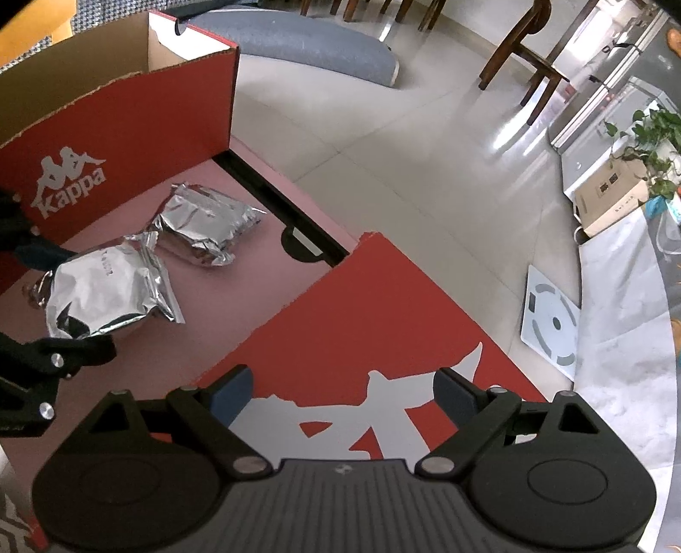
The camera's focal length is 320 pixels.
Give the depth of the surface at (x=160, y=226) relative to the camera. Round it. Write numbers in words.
Twenty-one centimetres.
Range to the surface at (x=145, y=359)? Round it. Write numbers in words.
Nineteen centimetres.
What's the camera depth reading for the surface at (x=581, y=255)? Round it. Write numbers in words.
Ninety-one centimetres.
